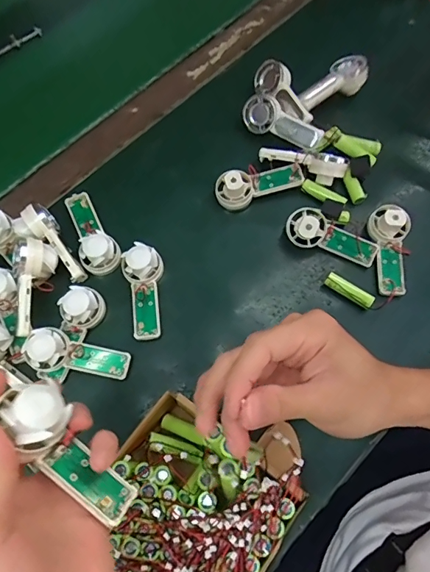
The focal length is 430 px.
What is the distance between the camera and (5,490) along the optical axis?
0.199 meters

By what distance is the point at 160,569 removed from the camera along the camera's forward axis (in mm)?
302

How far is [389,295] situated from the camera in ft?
1.394

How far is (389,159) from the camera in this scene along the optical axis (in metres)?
0.463

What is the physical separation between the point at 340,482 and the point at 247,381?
0.209m

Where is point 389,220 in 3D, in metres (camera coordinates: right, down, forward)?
(0.174, -0.065, 0.430)

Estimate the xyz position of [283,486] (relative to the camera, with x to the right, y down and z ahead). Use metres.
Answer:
(0.051, 0.151, 0.325)

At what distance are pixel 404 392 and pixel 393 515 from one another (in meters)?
0.233

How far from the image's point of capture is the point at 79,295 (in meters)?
0.406

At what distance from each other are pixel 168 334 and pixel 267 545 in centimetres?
19.3

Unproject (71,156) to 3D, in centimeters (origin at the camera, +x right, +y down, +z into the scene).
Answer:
(-16.4, -14.8, 49.7)

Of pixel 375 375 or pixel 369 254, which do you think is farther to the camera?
pixel 369 254

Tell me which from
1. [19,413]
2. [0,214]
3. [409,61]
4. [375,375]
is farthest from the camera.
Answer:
[409,61]

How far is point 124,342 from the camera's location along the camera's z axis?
405mm

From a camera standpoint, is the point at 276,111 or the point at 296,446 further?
the point at 276,111

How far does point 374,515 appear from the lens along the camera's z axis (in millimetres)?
450

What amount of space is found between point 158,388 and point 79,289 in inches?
4.70

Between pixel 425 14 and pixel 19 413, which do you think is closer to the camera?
pixel 19 413

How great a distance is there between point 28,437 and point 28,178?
0.353 meters

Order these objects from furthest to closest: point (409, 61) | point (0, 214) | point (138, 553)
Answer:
point (409, 61) → point (0, 214) → point (138, 553)

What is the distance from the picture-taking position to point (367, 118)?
517mm

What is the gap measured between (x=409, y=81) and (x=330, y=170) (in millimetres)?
248

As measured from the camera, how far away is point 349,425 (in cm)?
25.6
